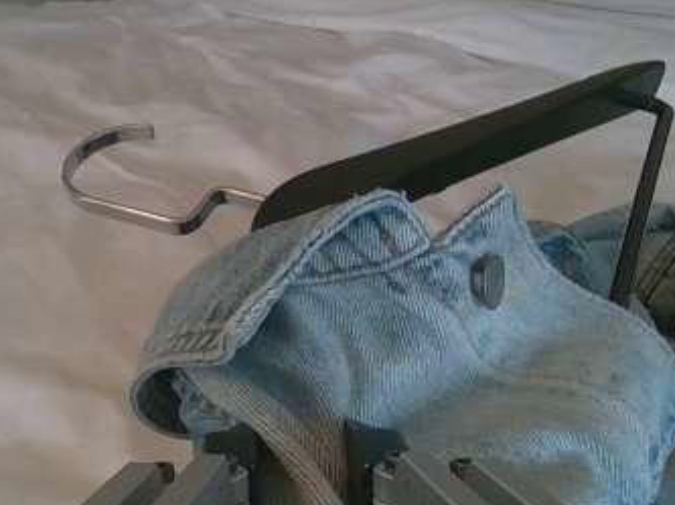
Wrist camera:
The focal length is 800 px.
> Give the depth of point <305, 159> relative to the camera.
Approximately 76.2 cm
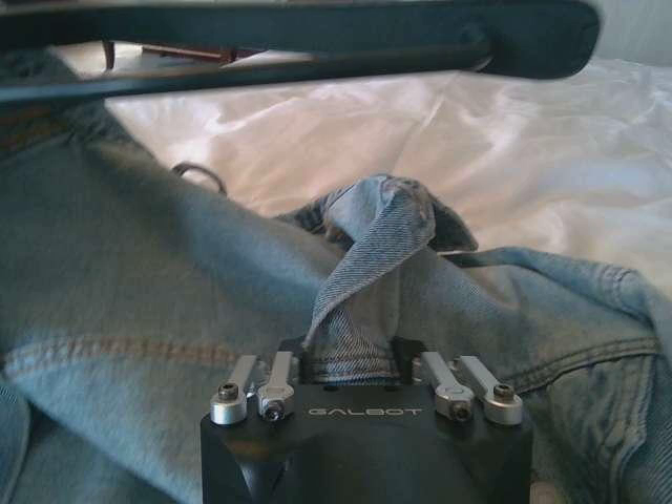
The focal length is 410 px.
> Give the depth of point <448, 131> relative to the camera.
Approximately 53.7 cm
